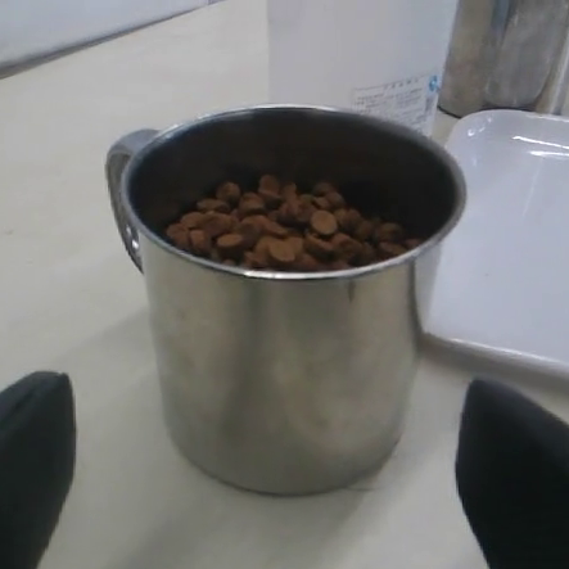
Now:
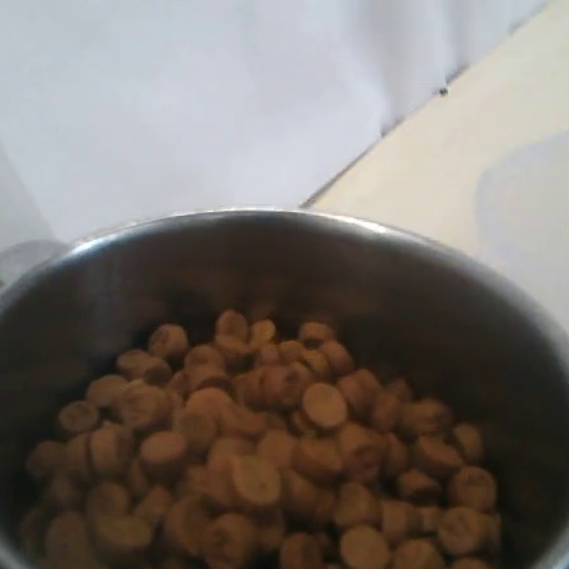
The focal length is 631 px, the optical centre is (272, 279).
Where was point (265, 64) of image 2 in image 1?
out of view
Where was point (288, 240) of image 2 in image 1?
moved
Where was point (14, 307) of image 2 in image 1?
moved
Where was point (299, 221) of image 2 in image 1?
moved
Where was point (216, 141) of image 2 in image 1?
out of view
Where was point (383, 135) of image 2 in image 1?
[209, 1]
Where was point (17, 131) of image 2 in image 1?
out of view
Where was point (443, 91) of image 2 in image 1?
out of view
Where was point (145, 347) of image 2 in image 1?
moved
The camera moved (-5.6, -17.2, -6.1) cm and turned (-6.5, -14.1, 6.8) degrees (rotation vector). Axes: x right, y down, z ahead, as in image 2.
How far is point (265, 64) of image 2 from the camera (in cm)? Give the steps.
Same point in image 1: out of view, so can't triangulate
Estimated depth ≈ 45.6 cm
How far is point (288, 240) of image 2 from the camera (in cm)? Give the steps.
Same point in image 1: it moved, so can't triangulate
Estimated depth ≈ 11.5 cm
